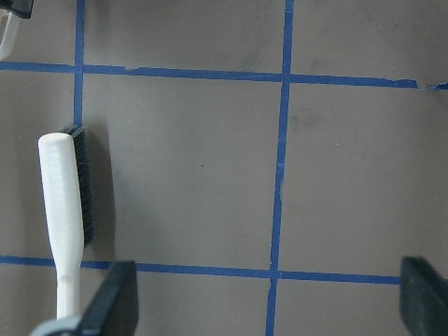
The breadth of the white brush is about 3.6 centimetres.
The overall length of the white brush works out to 20.1 centimetres.
